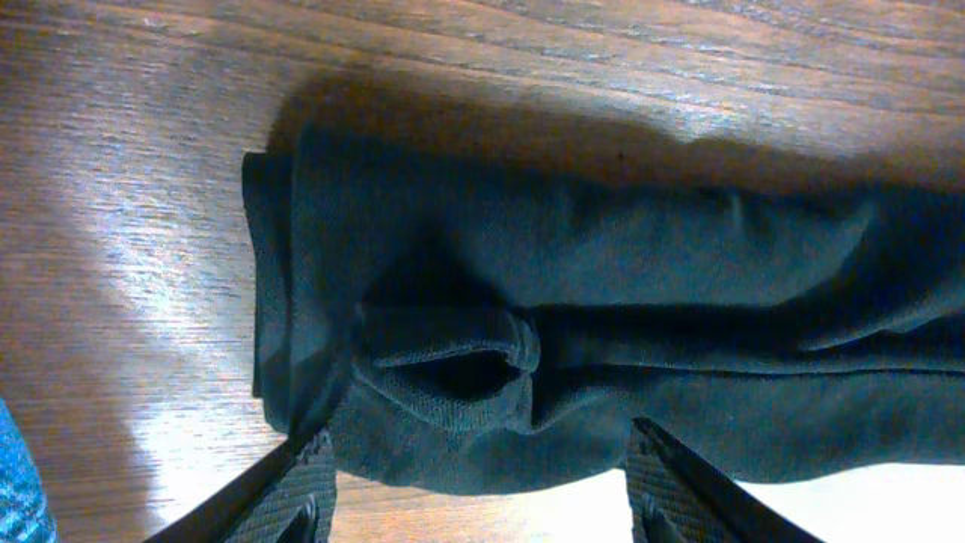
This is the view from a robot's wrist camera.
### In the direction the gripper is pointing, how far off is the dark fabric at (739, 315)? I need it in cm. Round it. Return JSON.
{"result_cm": 5}

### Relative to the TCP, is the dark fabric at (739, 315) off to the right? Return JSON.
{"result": true}

